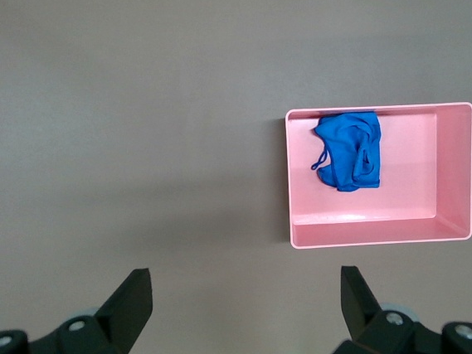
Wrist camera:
[INFO] 3D distance between the pink bin at pixel column 373, row 232 and the blue wad at pixel column 352, row 162: 14.0 cm
[INFO] the blue wad at pixel column 352, row 162 real width: 10.8 cm
[INFO] the blue wad at pixel column 352, row 162 size along longest axis: 15.5 cm
[INFO] depth to the blue wad at pixel column 352, row 162: 61.8 cm
